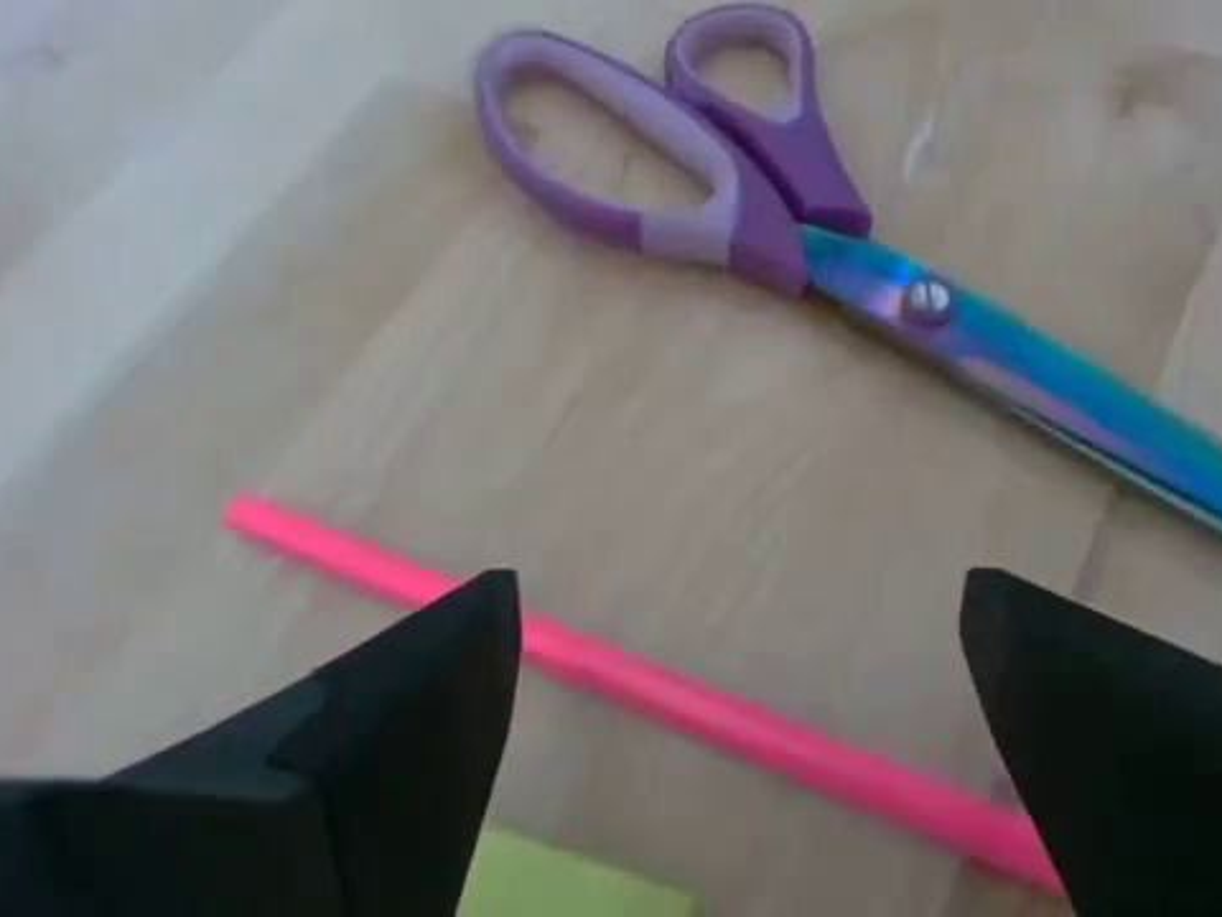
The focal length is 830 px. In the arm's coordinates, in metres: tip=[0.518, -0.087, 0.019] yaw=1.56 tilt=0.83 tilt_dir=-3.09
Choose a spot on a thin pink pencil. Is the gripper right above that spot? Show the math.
Thin pink pencil: pixel (854, 775)
Where the gripper would land: (745, 653)
Error right in the picture: about 0.014 m
Error up in the picture: about -0.019 m
Picture right, in the arm's axes = (cos(yaw), sin(yaw)) = (cos(1.56), sin(1.56)) = (0.011, 1.000)
Picture up, in the arm's axes = (-sin(yaw), cos(yaw)) = (-1.000, 0.011)
Move = error right * picture right + error up * picture up = 0.014 * (0.011, 1.000) + (-0.019) * (-1.000, 0.011) = (0.019, 0.014) m
Target = tip + move = (0.518, -0.087) + (0.019, 0.014) = (0.537, -0.073) m
Length of the move = sqrt(0.019^2 + 0.014^2) = 0.024 m
Lined up (within 0.02 m)? 0.024 >= 0.02, so no
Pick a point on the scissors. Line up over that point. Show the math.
Scissors: pixel (780, 225)
Where the gripper would land: (745, 653)
Error right in the picture: about 0.009 m
Error up in the picture: about 0.078 m
Picture right, in the arm's axes = (cos(yaw), sin(yaw)) = (cos(1.56), sin(1.56)) = (0.011, 1.000)
Picture up, in the arm's axes = (-sin(yaw), cos(yaw)) = (-1.000, 0.011)
Move = error right * picture right + error up * picture up = 0.009 * (0.011, 1.000) + 0.078 * (-1.000, 0.011) = (-0.078, 0.010) m
Target = tip + move = (0.518, -0.087) + (-0.078, 0.010) = (0.440, -0.077) m
Length of the move = sqrt((-0.078)^2 + 0.010^2) = 0.079 m
Lined up to begin with (within 0.02 m)? 0.079 >= 0.02, so no
